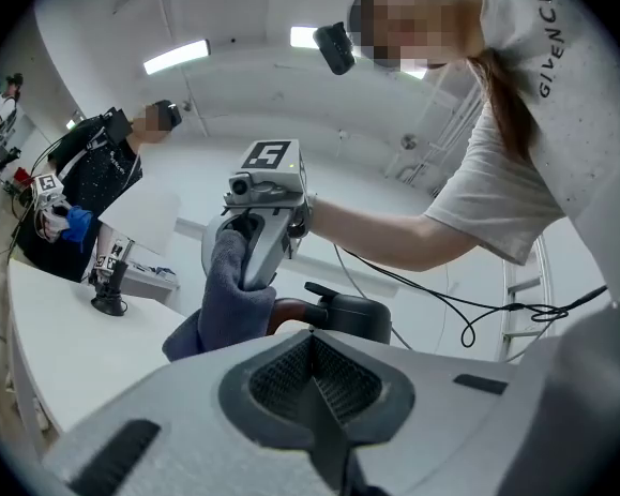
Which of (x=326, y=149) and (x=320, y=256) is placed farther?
(x=326, y=149)

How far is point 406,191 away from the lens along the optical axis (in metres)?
2.21

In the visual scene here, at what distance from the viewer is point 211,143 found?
87.65 inches

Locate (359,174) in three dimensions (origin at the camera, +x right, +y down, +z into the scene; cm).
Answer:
(72.0, -108.8, 220.3)

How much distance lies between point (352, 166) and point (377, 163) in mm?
385

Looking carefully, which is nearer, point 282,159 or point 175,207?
point 282,159

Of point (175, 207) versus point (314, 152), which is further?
point (314, 152)

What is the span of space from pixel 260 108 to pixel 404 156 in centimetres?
219.5

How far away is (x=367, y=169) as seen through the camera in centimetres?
226.1

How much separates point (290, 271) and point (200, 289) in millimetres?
1024

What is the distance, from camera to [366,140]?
73.15 inches

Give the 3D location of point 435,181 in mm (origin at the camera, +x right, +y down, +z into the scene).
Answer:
(1986, -1066, 2092)

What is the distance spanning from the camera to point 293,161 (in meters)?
0.17

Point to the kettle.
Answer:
(347, 316)

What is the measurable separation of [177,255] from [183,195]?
0.84m

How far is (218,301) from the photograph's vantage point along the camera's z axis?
0.296 ft

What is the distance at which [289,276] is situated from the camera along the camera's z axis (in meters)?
1.70

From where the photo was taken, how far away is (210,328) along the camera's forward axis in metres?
0.09
